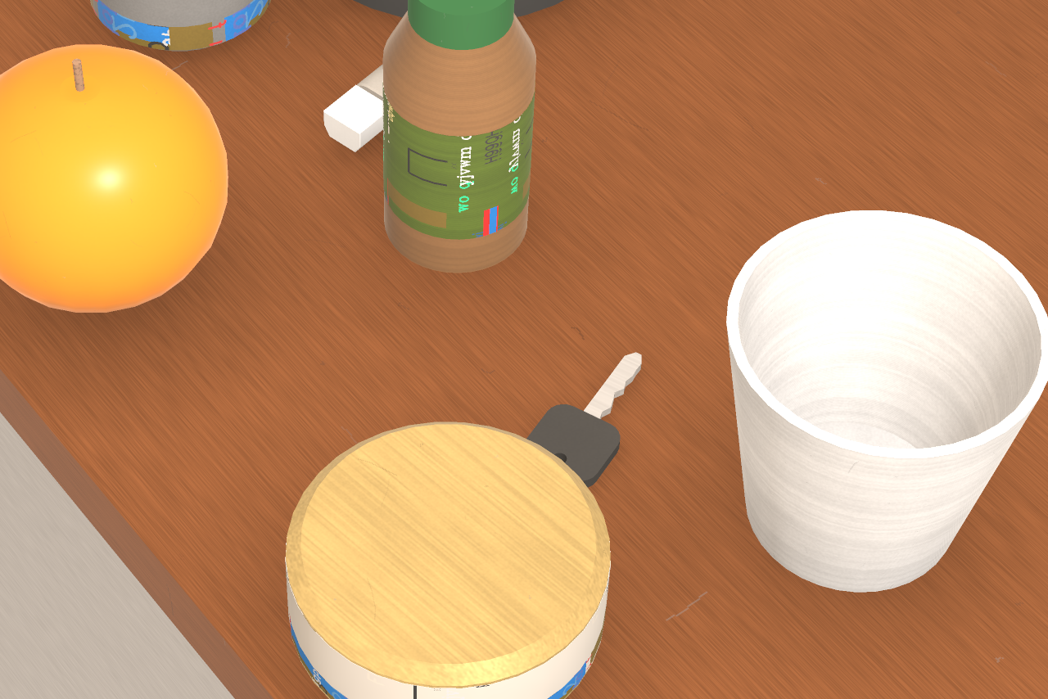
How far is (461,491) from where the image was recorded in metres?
0.686

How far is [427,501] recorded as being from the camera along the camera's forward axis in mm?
683

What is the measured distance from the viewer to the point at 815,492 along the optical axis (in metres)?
0.672

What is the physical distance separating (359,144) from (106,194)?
0.371 ft

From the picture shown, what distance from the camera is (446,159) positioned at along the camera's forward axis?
2.445 ft

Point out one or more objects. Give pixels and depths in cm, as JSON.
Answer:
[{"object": "bottle", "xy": [458, 133], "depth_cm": 73.7}, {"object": "key", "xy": [586, 427], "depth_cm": 74.1}]

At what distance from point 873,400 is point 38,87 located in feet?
0.825

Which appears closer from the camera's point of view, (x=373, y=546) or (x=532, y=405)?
(x=373, y=546)

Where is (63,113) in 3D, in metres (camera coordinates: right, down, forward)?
(-0.128, -0.065, 0.719)

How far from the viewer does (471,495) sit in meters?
0.685

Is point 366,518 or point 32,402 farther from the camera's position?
point 32,402

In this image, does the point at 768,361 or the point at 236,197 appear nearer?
the point at 768,361

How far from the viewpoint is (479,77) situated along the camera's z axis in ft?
2.386

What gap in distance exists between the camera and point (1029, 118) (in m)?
0.835

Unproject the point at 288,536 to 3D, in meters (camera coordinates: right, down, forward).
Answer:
(-0.062, 0.049, 0.678)

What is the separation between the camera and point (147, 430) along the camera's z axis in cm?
73.9

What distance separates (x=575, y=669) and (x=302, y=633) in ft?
0.234

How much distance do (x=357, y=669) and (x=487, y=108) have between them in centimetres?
17.0
